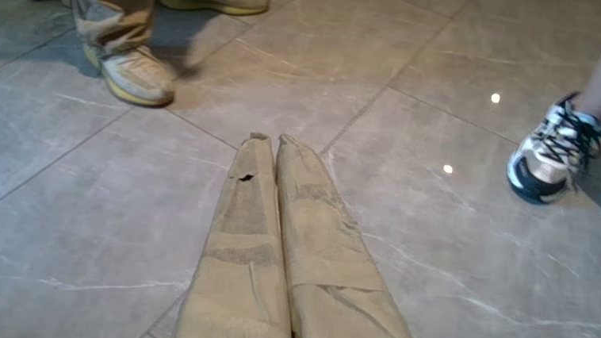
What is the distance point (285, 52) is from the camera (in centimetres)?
136.2

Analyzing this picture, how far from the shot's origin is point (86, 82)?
1191 millimetres

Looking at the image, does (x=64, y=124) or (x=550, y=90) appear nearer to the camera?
(x=64, y=124)

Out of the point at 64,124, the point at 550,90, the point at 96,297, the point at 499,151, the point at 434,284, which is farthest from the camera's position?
the point at 550,90

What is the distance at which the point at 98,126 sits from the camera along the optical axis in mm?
1088

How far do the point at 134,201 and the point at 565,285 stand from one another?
778mm

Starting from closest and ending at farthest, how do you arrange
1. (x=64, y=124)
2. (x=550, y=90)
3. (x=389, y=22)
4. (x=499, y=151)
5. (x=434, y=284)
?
1. (x=434, y=284)
2. (x=64, y=124)
3. (x=499, y=151)
4. (x=550, y=90)
5. (x=389, y=22)

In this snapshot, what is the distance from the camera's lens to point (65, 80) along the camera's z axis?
118.7 centimetres

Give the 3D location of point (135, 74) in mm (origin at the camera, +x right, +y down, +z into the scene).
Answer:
(-376, -215, 1135)

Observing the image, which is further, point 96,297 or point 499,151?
point 499,151

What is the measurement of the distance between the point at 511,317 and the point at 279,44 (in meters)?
0.854

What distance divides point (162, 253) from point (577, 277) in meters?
0.723

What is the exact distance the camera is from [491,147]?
1185 mm

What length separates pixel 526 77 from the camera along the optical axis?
1.396 meters

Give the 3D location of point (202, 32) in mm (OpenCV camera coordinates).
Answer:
(-270, -372, 1391)

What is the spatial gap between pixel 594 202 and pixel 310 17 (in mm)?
840

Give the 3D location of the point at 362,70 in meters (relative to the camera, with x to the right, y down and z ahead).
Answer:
(0.150, -0.248, 1.339)

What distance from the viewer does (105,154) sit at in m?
1.030

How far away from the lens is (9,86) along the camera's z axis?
114.5 centimetres

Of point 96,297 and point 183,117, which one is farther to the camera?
point 183,117

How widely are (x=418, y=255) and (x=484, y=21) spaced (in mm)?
910

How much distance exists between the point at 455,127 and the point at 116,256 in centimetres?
79.2

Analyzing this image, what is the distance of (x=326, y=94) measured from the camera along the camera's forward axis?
4.115 feet
